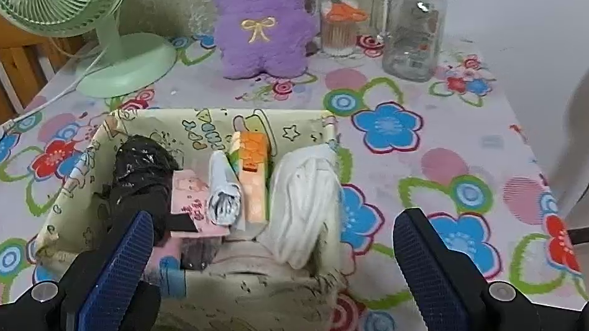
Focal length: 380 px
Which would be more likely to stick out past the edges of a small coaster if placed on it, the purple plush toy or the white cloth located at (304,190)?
the purple plush toy

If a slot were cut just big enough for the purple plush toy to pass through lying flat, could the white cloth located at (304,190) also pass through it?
yes

